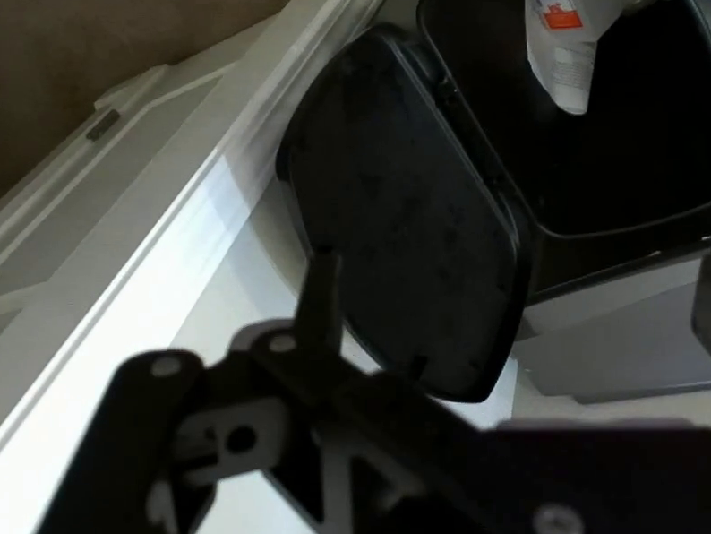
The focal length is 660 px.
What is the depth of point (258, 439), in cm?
11.5
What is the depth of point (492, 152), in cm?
80.0
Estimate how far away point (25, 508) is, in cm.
40.5
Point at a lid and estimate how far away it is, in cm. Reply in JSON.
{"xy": [398, 207], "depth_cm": 73.3}
